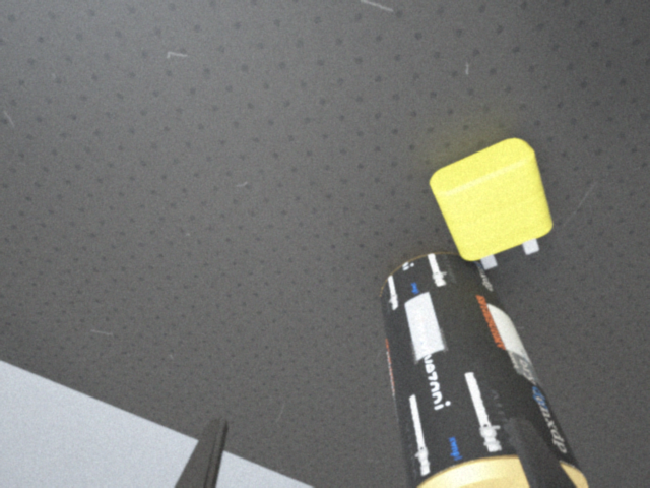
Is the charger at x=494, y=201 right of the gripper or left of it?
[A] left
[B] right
[B]
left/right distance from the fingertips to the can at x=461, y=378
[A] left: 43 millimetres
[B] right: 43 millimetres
[B]
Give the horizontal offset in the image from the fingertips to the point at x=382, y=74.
Right: 12 millimetres
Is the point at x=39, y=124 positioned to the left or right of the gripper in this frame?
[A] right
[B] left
[B]
